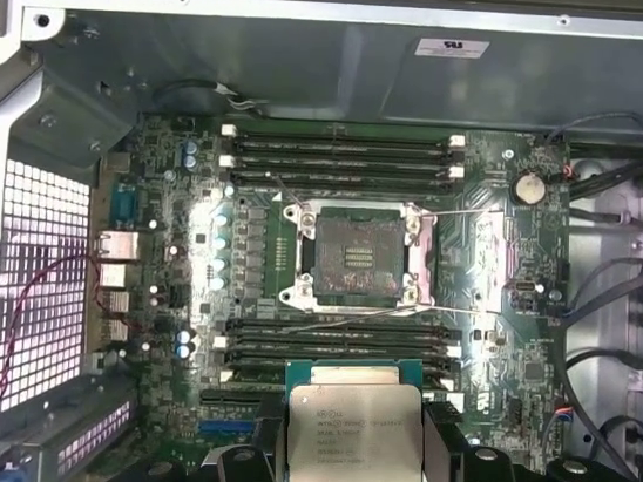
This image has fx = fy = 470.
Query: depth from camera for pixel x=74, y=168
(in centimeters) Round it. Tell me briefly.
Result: It's about 26 centimetres away.
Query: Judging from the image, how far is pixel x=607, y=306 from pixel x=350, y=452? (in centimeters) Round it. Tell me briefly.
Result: I'd say 27 centimetres.
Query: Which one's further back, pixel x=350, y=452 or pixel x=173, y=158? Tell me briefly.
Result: Pixel x=173, y=158 is more distant.
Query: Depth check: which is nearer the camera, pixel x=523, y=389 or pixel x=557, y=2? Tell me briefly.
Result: Pixel x=557, y=2 is closer to the camera.
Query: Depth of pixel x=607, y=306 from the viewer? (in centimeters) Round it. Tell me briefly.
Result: Around 33 centimetres.
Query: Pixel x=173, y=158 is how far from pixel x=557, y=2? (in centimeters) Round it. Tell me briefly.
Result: About 24 centimetres.
